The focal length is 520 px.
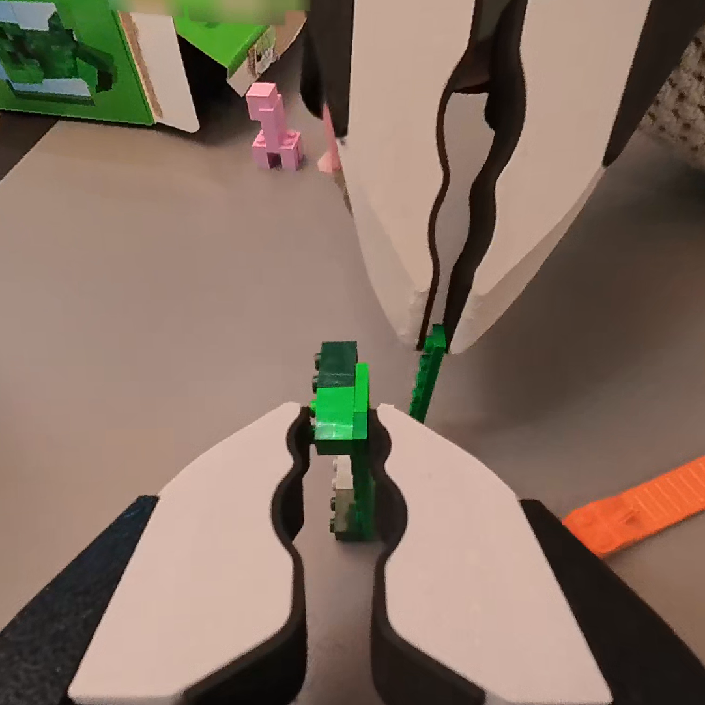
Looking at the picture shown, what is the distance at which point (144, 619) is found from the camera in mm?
66

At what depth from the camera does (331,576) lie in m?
0.166

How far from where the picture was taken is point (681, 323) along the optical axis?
0.232 m

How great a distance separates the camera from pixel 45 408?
219 millimetres

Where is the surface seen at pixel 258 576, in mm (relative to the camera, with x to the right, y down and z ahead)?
(-14, 34, 73)

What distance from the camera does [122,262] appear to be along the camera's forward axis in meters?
0.279

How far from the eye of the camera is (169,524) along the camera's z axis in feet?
0.273

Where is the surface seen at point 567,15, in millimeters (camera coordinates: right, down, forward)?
(45, -69, 130)

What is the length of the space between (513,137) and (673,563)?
0.454 feet

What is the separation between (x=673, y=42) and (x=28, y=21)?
346mm

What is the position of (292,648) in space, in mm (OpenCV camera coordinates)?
(-8, 41, 65)

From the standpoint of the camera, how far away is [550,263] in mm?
261

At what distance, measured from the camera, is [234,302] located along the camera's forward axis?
0.837ft

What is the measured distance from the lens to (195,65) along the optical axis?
0.337m
